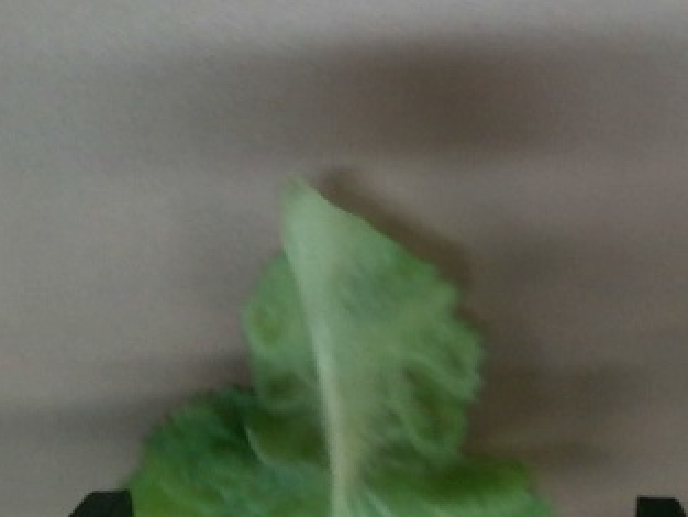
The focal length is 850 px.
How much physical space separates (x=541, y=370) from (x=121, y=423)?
115 millimetres

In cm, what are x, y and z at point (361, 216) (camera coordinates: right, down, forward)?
(0.5, -1.1, 21.7)

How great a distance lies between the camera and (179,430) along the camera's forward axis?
9.41 inches

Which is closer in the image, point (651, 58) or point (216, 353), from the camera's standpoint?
point (651, 58)

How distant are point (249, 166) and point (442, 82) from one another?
0.05 m

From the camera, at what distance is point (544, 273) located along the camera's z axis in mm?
217

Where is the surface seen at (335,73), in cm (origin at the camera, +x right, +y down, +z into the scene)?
(-0.2, -4.5, 20.7)

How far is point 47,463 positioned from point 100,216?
7.3cm

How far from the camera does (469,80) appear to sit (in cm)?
20.4

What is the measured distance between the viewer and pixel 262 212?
0.22 metres

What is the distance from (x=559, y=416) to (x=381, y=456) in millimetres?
51

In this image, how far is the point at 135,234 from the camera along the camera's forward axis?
0.739ft

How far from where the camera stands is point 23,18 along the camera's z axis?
0.21 m

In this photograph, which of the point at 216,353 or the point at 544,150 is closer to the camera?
the point at 544,150

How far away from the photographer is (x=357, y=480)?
21.8cm

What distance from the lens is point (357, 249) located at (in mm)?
201

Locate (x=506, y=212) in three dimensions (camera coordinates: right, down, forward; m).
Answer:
(0.041, -0.012, 0.213)

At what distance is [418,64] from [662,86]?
0.06 meters

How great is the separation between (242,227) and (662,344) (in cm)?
11.4

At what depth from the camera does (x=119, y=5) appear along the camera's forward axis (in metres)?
0.21
